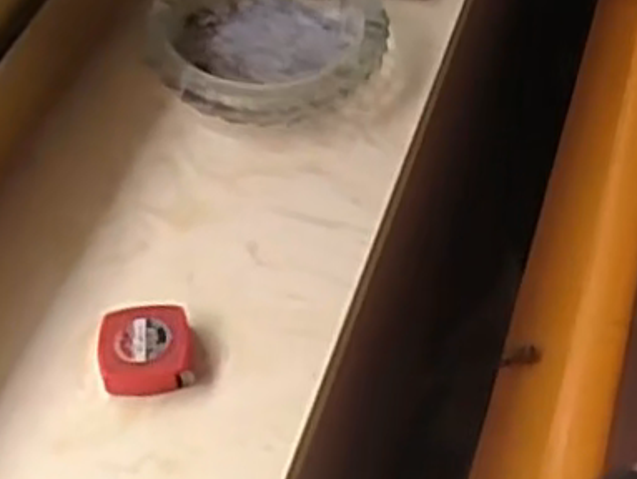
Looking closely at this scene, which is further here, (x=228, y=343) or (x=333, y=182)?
(x=333, y=182)

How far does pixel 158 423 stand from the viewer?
559 mm

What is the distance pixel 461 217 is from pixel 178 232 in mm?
918

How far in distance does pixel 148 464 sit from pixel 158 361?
53 mm

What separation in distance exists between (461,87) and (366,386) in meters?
0.42

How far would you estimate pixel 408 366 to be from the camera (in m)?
1.21

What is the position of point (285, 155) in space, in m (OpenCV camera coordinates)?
(-0.021, -0.052, 0.687)

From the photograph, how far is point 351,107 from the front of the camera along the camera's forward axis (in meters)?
0.72

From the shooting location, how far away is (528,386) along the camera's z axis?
715 mm

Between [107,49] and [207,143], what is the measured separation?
0.09m

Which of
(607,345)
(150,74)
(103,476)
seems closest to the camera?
(103,476)

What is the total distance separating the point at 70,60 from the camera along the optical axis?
2.257ft

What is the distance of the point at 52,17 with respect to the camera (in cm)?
68.9

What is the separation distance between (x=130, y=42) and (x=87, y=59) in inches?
1.36

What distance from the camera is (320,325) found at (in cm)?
59.5

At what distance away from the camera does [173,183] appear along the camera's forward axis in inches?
26.45

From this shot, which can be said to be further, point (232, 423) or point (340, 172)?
point (340, 172)

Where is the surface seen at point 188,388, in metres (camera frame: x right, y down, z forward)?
(-0.067, 0.077, 0.569)

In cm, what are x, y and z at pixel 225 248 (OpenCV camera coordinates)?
(-5.3, 0.5, 63.3)

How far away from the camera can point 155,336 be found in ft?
1.87

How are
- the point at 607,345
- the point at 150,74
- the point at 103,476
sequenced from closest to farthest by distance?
the point at 103,476, the point at 607,345, the point at 150,74

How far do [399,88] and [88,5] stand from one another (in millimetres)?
208

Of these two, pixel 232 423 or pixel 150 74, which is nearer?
pixel 232 423
